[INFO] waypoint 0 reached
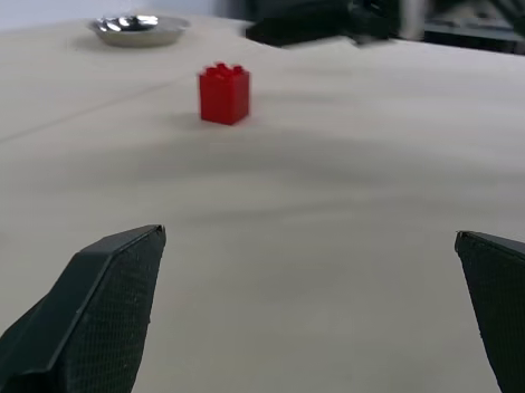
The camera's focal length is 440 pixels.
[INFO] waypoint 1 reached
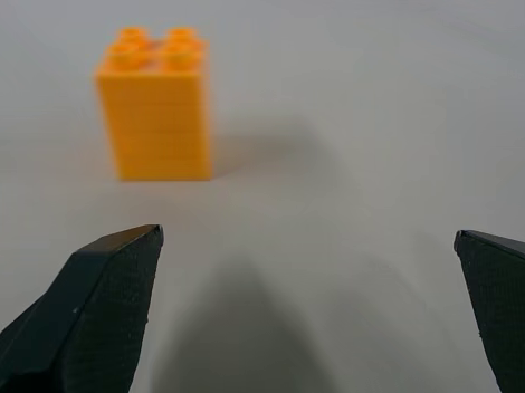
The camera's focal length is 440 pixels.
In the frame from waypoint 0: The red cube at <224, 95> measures 0.042 m across.
